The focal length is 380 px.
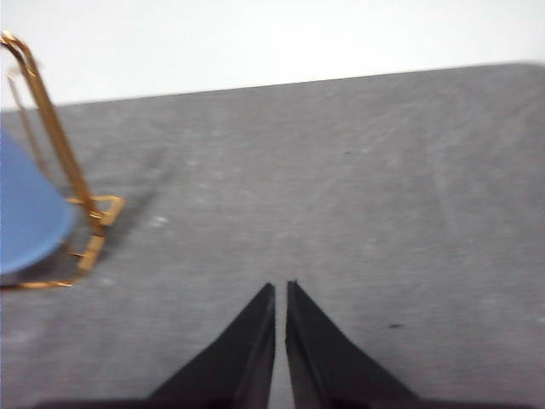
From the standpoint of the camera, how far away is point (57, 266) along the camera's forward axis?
0.327 metres

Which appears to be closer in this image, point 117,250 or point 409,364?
point 409,364

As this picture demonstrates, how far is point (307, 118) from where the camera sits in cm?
54.2

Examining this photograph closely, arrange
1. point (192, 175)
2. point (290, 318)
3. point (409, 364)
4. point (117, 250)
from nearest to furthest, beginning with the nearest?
point (290, 318), point (409, 364), point (117, 250), point (192, 175)

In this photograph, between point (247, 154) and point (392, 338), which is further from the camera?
point (247, 154)

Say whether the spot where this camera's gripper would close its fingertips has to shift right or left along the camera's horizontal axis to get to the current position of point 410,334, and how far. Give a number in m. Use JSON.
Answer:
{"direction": "right", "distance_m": 0.080}

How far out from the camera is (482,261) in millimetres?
283

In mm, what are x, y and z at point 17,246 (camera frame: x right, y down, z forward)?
(-178, 30, 262)

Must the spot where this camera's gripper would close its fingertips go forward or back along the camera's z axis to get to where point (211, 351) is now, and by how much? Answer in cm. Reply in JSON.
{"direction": "back", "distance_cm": 4.1}

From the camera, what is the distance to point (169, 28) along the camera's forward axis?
64.1cm

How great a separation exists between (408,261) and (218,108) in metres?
0.421

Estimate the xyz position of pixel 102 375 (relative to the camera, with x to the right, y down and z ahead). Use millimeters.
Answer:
(-109, 106, 238)

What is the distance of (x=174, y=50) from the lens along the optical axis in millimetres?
660

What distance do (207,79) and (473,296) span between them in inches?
22.57

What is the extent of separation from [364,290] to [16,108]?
74.7 centimetres

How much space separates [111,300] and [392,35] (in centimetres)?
58.2

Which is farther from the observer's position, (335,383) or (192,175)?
(192,175)

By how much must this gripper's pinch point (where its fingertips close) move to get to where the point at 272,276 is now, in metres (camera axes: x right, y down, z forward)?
(-0.006, 0.026, 0.169)

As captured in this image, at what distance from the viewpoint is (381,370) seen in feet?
0.244

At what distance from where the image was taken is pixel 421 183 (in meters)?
0.374

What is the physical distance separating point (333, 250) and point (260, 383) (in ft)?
0.732

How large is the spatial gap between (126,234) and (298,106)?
0.333 metres

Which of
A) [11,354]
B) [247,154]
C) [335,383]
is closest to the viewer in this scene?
[335,383]

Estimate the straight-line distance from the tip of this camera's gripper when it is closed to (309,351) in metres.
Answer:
0.042

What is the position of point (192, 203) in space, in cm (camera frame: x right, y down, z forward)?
(-8.8, 0.0, 38.9)

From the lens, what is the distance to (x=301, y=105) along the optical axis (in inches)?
22.98

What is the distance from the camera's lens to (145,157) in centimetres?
48.8
